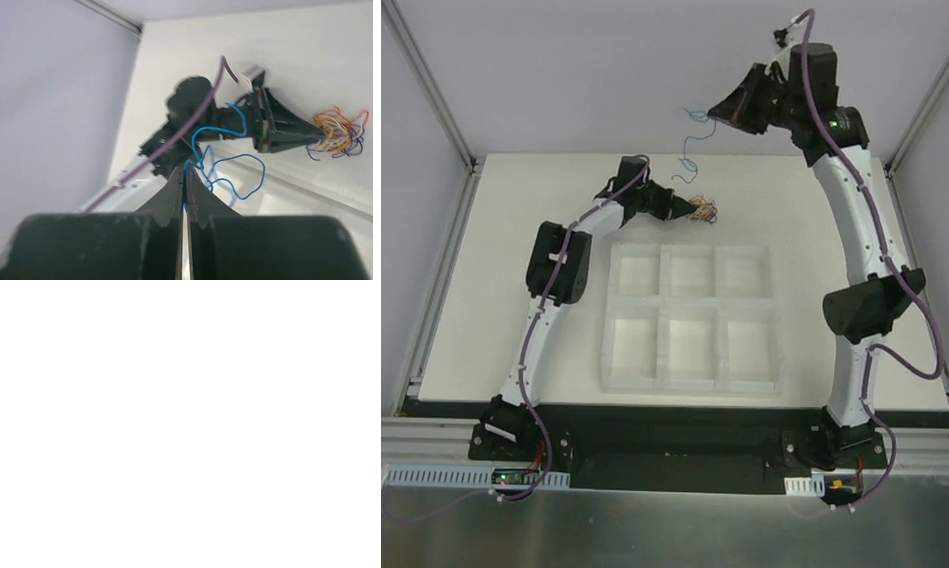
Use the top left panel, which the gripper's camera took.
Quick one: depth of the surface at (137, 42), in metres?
0.801 metres
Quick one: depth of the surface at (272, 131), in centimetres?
33.7 centimetres
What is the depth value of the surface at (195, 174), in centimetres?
12.4 centimetres
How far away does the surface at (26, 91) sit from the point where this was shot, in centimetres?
60.5 centimetres
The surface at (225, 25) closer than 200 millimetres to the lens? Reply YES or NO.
NO
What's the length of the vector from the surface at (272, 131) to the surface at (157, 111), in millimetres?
385 millimetres
